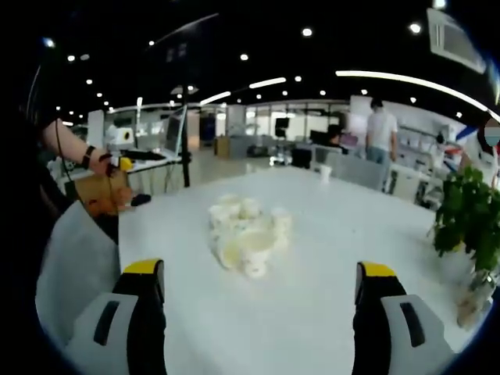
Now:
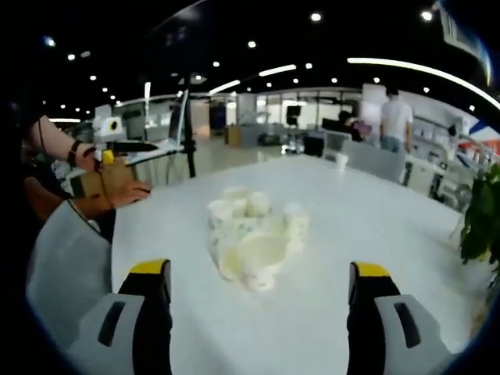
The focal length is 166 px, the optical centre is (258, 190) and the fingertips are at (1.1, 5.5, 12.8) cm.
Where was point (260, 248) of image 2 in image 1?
[253, 241]
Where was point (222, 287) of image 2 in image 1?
[222, 275]
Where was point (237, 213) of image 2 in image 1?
[233, 216]
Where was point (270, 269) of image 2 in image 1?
[262, 256]
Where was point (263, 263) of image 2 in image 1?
[256, 251]
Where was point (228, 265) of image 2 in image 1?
[228, 256]
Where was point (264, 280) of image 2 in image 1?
[257, 265]
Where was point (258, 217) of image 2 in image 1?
[250, 219]
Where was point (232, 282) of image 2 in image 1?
[230, 270]
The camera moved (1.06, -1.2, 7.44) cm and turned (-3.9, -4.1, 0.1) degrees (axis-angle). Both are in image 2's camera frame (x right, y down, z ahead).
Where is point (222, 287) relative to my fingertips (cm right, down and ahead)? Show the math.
Match in image 1: (222, 275)
Lens distortion: too large to triangulate
Depth by eye ~ 24.1 cm
Right of the camera ~ -6.1 cm
Down from the camera ~ 16.5 cm
From the fingertips = (right, down, depth) - fingertips = (-6.1, 16.5, 24.1) - (1.1, 5.5, 12.8) = (-7.2, 11.0, 11.3) cm
Between the fingers? no
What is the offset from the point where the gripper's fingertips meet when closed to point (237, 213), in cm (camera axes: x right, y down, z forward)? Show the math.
Match in image 1: (233, 216)
Lens distortion: small
Without the rotation = (233, 216) rotated by (3.9, 4.1, -0.1) degrees = (245, 204)
Shift in y = 204 - 213 = -9 px, too small to triangulate
Depth by eye ~ 35.9 cm
Right of the camera = (x - centre x) * depth / focal length = (237 - 258) * 35.9 / 166 = -4.5 cm
Down from the camera = (y - centre y) * depth / focal length = (213 - 190) * 35.9 / 166 = 5.0 cm
From the fingertips = (right, down, depth) - fingertips = (-4.5, 5.0, 35.9) - (1.1, 5.5, 12.8) = (-5.6, -0.5, 23.1) cm
Between the fingers? no
